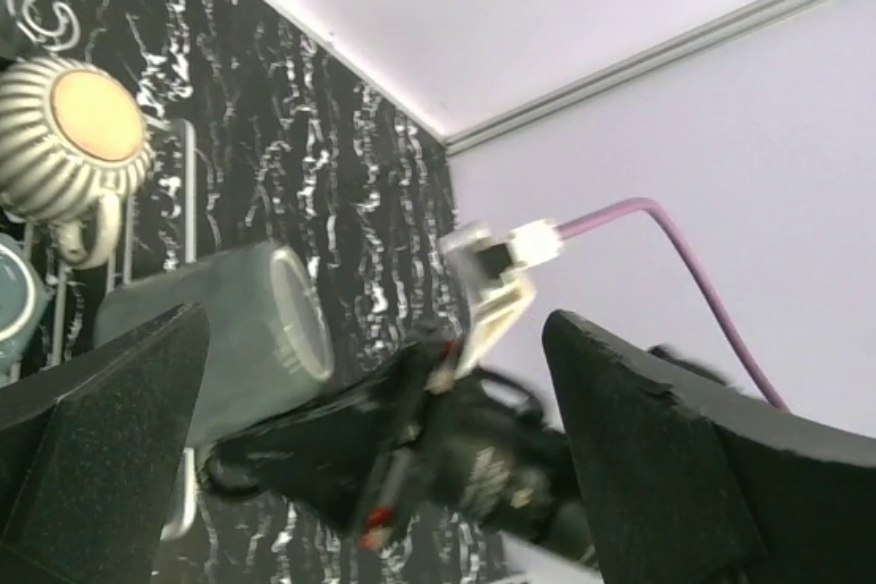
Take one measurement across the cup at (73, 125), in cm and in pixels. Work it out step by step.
True size ≈ 10.2 cm
Opposite edges: (31, 221), (98, 69)
Size in the image = sqrt((98 - 31)^2 + (221 - 69)^2) = 166 px
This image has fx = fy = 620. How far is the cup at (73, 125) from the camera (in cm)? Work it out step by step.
Distance = focal length * true size / size in the image = 620 * 10.2 / 166 = 38.1 cm
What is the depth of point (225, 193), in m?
0.62
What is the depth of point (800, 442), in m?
0.07
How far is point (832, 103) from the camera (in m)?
0.83
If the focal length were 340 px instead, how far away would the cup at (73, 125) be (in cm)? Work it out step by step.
Distance = focal length * true size / size in the image = 340 * 10.2 / 166 = 20.9 cm
